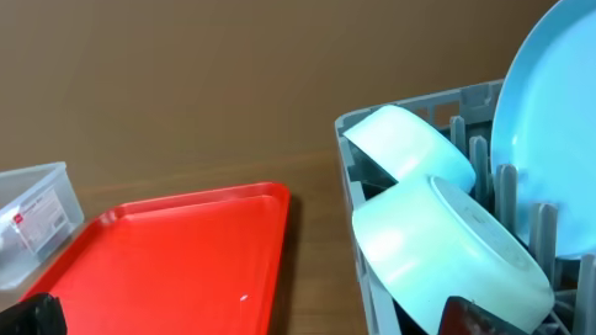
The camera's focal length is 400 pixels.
How far are the tips of the gripper jaws from the pale blue plate at <570, 108>? Report lengths in inches.
13.6 in
